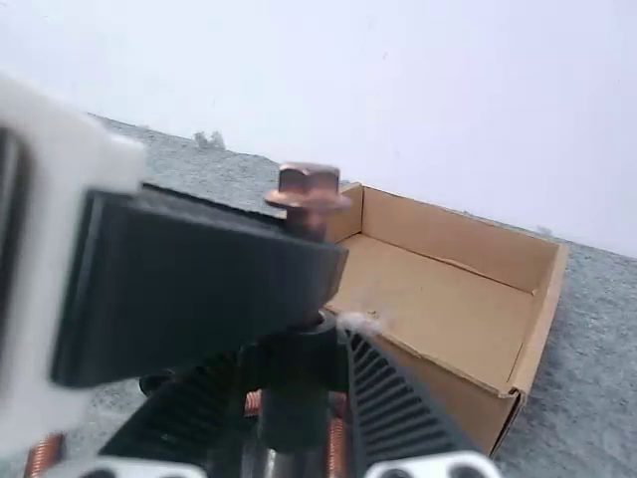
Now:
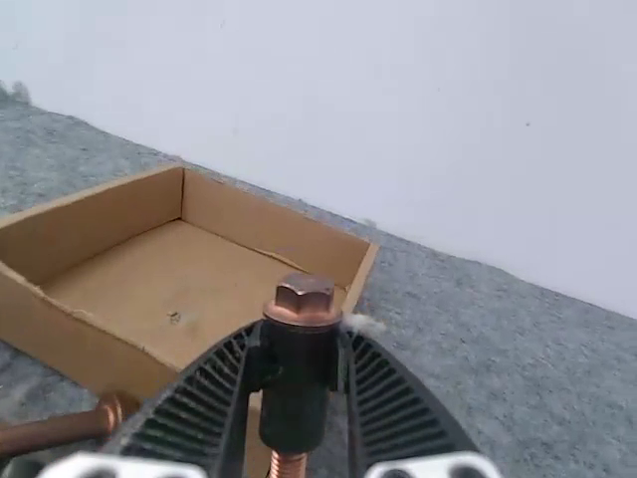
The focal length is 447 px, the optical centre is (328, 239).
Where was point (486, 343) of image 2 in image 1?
out of view
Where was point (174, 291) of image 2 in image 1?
[368, 293]
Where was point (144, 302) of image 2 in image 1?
[346, 302]
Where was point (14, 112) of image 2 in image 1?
[215, 155]
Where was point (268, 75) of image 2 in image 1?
[430, 95]
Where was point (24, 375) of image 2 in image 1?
hidden
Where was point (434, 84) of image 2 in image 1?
[612, 78]
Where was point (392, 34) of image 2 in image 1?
[560, 35]
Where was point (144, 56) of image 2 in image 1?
[317, 95]
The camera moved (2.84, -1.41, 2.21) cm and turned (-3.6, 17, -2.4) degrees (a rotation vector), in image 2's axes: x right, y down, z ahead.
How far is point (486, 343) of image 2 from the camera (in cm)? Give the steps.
Same point in image 1: out of view, so can't triangulate
Depth ≈ 30.3 cm
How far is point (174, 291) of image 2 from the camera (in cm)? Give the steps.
Same point in image 1: (368, 293)
Lens distortion: small
Without the rotation = (368, 293) rotated by (3.6, -17, 2.4) degrees = (232, 264)
Shift in x = 232 - 174 = 58 px
Pixels from centre = 232 - 328 = -96 px
Depth = (focal length * move right - pixels from centre * move ahead) / shift = (447 * 2.84 - (-96) * 2.21) / 58 = (1269.48 - (-212.16)) / 58 = 1481.64 / 58 = 25.5 cm
